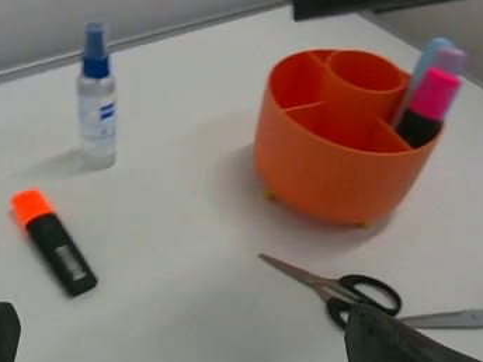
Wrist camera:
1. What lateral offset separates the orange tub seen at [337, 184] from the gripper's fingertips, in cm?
That's 11.1 cm right.
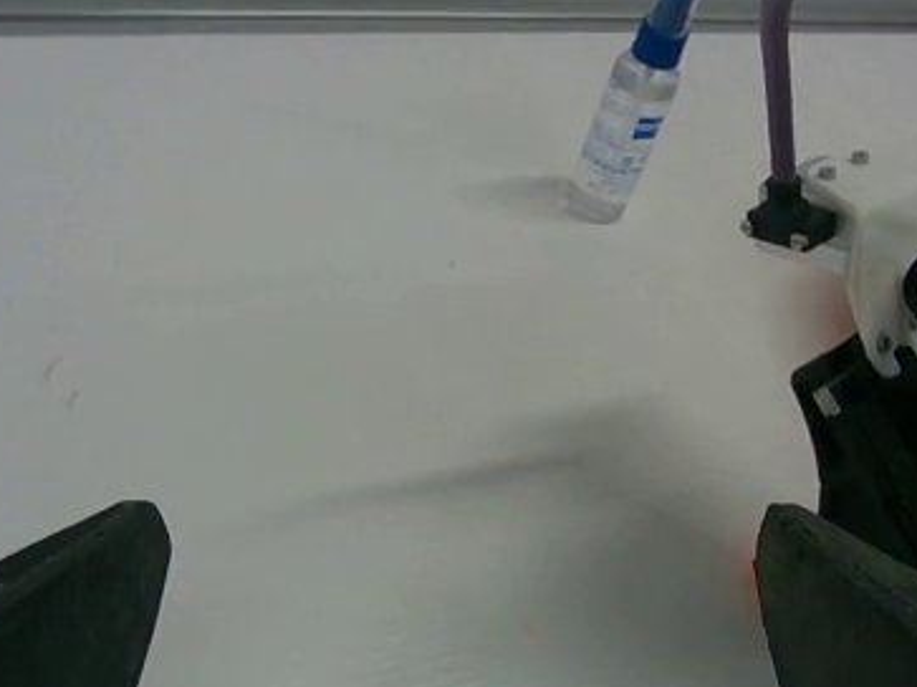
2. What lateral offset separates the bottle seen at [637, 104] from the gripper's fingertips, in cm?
That's 7.2 cm right.
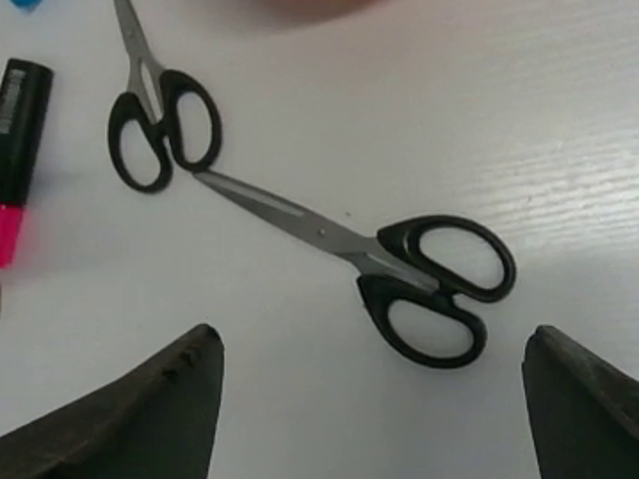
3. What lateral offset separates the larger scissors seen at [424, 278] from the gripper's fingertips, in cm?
That's 2.1 cm right.
